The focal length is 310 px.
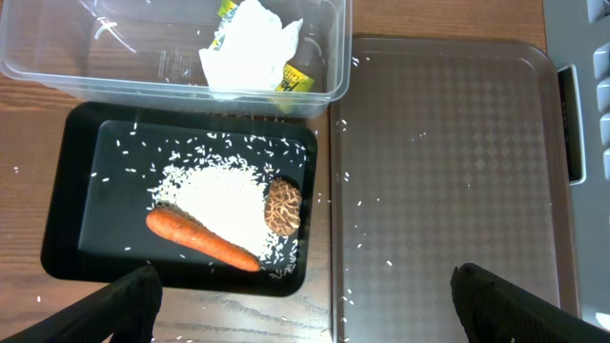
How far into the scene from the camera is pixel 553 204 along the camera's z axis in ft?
1.274

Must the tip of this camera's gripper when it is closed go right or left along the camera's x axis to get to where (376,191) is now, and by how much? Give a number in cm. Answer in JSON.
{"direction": "right", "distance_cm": 8.6}

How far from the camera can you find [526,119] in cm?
40.2

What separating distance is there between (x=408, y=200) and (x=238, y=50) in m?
0.263

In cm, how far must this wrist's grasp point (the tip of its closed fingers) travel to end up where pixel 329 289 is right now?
28.9

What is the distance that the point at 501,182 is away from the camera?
390mm

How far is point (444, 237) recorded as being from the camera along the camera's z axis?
1.238 ft

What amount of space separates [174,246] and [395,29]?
388 mm

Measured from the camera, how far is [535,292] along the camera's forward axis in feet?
1.237

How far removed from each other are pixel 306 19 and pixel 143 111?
221mm

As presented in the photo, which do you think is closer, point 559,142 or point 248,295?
point 248,295

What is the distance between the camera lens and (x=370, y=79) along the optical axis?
1.297 feet

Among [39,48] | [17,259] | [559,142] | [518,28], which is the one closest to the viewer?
[39,48]

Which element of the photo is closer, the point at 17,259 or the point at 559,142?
the point at 17,259

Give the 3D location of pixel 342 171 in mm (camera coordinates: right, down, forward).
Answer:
(43, 0, 378)

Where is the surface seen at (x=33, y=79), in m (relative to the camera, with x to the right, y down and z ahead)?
(-0.248, -0.084, 0.278)

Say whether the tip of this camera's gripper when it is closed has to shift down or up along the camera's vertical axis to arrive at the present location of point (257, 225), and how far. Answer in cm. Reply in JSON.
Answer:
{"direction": "down", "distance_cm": 2.9}

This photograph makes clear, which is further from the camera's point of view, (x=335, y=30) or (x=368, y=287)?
(x=368, y=287)

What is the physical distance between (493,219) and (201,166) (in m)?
0.364

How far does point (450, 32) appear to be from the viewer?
413mm

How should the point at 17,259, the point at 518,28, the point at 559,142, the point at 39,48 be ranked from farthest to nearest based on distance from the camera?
the point at 518,28 > the point at 559,142 > the point at 17,259 > the point at 39,48

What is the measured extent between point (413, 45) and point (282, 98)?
217mm

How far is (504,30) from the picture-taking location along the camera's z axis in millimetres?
419

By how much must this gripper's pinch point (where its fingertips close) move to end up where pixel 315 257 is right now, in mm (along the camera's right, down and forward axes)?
(10, 68, 270)

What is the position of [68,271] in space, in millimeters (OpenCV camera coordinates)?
(-262, 109, 335)

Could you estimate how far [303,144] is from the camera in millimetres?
379

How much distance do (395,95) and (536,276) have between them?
28.5 cm
